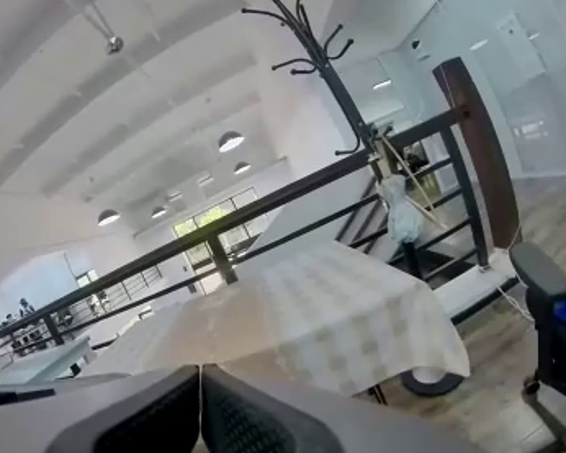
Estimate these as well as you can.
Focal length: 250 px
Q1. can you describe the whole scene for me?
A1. it's a tilted view of a bright, white-walled indoor space with a high ceiling and lamps hanging from it. a table with a pale checked cloth stands by a dark railing, with a black coat rack near it and part of an office chair off to the right. the dark tips of a gripper show at the bottom edge.

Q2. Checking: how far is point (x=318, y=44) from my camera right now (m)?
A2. 0.84 meters

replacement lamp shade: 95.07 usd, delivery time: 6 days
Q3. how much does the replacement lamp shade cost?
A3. the replacement lamp shade costs 95.07 usd.

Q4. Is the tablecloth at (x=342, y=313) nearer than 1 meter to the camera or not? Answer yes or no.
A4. yes

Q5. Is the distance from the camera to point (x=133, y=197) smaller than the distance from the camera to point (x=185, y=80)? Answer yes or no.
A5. no

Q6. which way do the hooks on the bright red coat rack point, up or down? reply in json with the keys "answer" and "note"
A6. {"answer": "various directions", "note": "the coat rack is black, not bright red, and its curved hooks spread out several ways"}

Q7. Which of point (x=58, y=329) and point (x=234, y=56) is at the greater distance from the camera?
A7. point (x=234, y=56)

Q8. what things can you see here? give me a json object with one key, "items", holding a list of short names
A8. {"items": ["table with a checked cloth", "coat rack", "dark railing", "hanging lamps", "office chair", "windows", "wooden floor", "gripper fingers"]}

